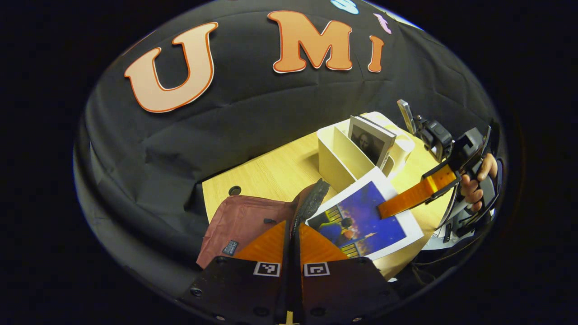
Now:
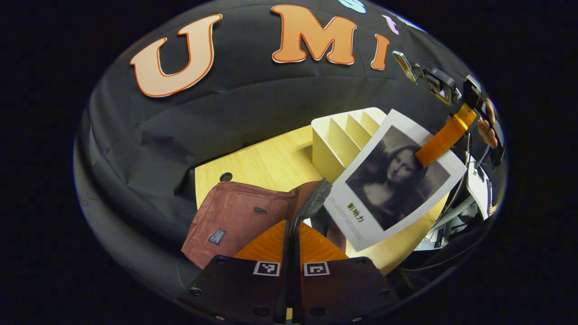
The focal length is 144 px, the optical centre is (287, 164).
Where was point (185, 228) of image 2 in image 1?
[198, 242]
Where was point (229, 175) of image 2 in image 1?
[238, 188]
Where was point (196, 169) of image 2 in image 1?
[203, 183]
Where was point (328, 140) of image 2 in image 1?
[333, 148]
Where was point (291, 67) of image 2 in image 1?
[292, 77]
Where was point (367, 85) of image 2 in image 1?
[365, 89]
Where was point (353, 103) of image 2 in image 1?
[353, 107]
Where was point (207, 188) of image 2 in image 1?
[216, 203]
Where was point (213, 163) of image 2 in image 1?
[220, 177]
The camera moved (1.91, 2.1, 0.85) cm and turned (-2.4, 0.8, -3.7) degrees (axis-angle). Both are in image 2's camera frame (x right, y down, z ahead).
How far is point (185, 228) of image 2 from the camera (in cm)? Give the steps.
Same point in image 1: (198, 242)
Lens distortion: too large to triangulate
Estimated depth ≈ 36.7 cm
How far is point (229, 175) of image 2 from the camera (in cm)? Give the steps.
Same point in image 1: (238, 188)
Lens distortion: small
With the camera's turn undone = (238, 188) rotated by (2.4, -0.8, 3.7) degrees = (235, 179)
Parallax in x = 235 − 229 = 6 px, too small to triangulate
Estimated depth ≈ 53.9 cm
